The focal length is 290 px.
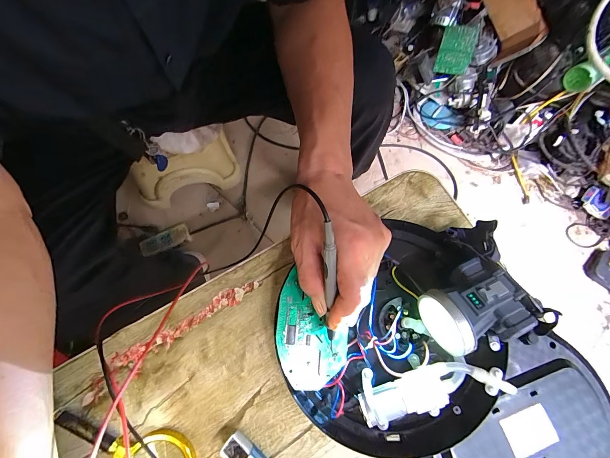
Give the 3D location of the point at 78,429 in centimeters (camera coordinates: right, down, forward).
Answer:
(-22.2, 19.6, 28.5)

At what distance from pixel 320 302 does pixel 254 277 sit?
115mm

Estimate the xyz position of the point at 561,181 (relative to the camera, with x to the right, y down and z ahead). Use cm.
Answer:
(77.6, -14.4, 88.1)

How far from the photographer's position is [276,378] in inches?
12.42

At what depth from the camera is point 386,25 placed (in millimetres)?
938

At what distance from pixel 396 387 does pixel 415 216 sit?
203mm

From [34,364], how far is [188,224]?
640mm

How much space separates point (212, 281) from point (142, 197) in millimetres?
613

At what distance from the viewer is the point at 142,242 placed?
80.8cm

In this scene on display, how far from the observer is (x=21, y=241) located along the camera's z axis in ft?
0.866

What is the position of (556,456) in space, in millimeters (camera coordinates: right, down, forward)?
(247, 224, 286)

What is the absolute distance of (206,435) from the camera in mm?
298

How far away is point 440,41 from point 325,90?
81.2 centimetres

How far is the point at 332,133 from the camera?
282mm

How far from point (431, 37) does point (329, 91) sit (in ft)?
2.764

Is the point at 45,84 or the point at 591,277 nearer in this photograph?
the point at 45,84

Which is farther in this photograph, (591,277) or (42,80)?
(591,277)

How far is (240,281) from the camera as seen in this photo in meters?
0.343

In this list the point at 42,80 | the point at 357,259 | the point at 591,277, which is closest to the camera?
the point at 357,259

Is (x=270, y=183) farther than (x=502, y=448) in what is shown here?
Yes

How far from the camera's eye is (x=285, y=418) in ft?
1.001

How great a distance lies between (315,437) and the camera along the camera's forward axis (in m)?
0.302

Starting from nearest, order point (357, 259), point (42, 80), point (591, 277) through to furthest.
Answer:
point (357, 259)
point (42, 80)
point (591, 277)
